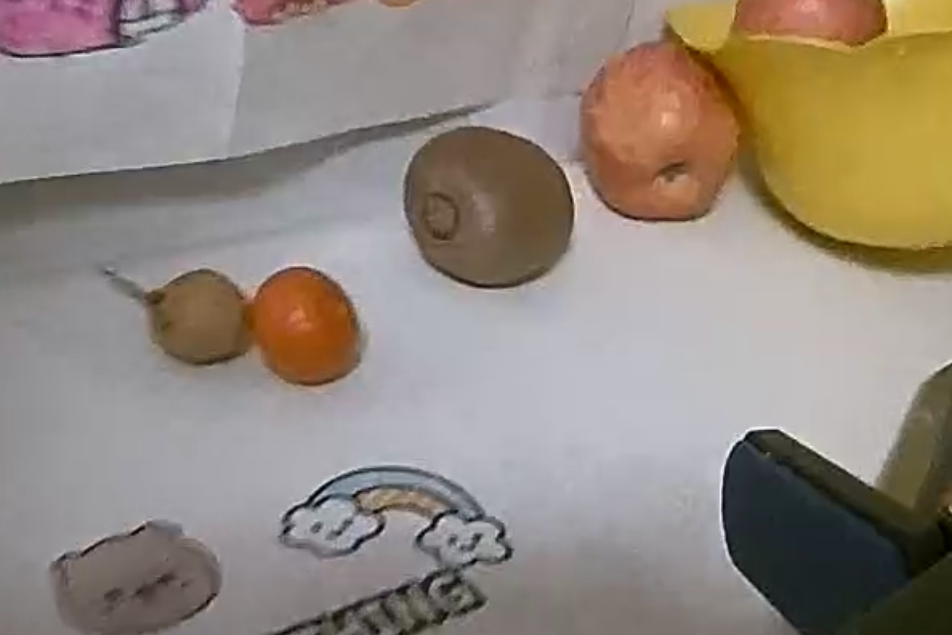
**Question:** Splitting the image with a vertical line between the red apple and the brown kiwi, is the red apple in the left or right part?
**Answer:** right

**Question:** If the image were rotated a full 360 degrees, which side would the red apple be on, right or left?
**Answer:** right

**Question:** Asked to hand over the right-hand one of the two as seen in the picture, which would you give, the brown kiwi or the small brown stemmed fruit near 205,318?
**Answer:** the brown kiwi

